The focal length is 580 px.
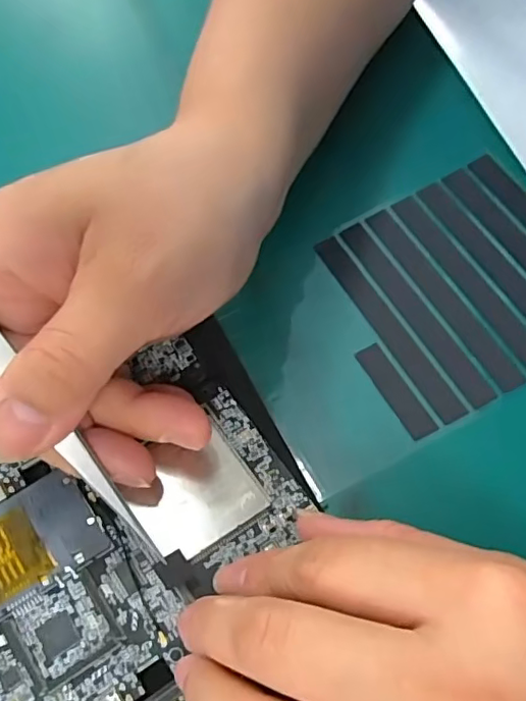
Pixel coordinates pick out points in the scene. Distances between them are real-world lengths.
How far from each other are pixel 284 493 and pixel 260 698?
0.254 ft

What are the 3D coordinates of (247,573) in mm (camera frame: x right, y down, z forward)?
(-5, 65, 164)

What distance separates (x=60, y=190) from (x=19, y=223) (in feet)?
0.044

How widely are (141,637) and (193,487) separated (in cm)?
5.0

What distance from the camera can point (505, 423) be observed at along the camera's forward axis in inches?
8.41

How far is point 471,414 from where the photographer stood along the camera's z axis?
0.215m

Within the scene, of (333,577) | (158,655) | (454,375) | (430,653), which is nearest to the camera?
(430,653)

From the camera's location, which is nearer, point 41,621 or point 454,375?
point 41,621

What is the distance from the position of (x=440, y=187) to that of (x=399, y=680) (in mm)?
208

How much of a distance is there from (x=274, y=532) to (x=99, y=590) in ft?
0.193

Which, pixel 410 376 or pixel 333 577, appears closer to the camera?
pixel 333 577

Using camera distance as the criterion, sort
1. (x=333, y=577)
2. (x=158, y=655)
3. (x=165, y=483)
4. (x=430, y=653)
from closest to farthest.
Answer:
1. (x=430, y=653)
2. (x=333, y=577)
3. (x=158, y=655)
4. (x=165, y=483)

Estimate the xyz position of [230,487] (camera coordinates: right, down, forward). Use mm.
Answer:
(-11, 45, 187)

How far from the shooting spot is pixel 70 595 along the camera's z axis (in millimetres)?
168

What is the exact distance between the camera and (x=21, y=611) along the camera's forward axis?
0.163 m

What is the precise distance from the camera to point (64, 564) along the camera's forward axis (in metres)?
0.168

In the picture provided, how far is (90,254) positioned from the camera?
0.148 meters

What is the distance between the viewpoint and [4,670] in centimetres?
15.4

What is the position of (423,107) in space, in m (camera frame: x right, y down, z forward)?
(0.067, -0.102, 0.279)

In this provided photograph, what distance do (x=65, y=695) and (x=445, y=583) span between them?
0.115 metres

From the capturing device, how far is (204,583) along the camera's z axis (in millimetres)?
173

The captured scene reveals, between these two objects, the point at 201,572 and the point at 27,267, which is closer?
the point at 27,267

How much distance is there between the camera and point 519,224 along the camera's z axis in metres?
0.253
